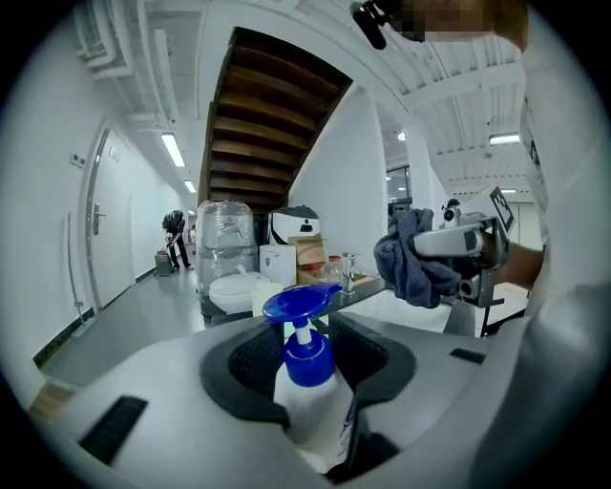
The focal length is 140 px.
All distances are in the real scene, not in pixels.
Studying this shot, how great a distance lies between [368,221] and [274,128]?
1532 mm

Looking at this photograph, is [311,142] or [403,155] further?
[403,155]

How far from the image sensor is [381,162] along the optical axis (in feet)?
3.630

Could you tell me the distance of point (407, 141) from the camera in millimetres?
1496

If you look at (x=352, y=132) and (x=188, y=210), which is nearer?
(x=352, y=132)

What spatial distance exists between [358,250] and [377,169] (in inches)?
30.71

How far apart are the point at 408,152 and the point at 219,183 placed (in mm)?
2664

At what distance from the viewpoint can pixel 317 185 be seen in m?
1.856

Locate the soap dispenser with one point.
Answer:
(309, 386)

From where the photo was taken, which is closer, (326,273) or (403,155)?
(326,273)

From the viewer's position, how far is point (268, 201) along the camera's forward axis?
2.434 m

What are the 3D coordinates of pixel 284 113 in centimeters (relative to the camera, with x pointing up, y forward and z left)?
(145.7, 125.7, 24.1)

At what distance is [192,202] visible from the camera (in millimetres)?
3421

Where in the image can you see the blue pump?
[301,307]

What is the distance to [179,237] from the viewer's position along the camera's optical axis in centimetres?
252.7

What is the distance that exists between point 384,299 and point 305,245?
2.815 feet

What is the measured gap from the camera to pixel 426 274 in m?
0.114

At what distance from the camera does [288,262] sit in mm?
1128

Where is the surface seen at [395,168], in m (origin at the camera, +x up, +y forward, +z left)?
(2.470, 3.908, -2.906)
